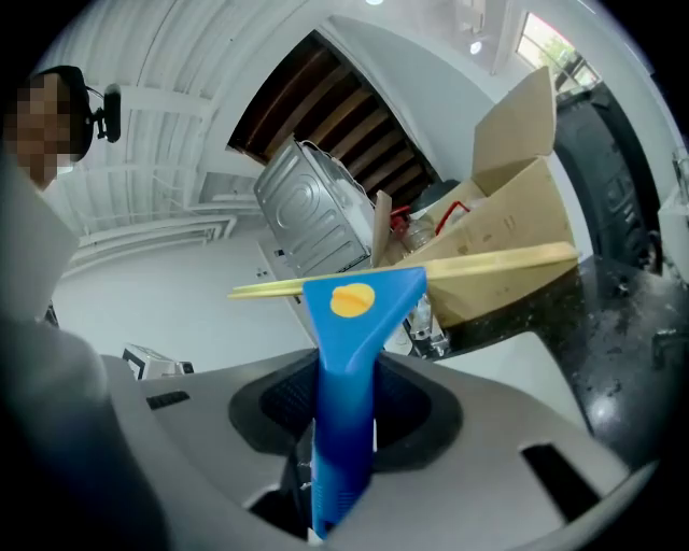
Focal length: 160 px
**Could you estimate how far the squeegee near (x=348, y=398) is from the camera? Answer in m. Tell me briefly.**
Roughly 0.08 metres from the viewpoint.

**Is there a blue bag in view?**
No.

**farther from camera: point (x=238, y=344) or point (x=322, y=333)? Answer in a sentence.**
I'd go with point (x=238, y=344).

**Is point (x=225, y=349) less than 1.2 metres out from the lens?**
No.

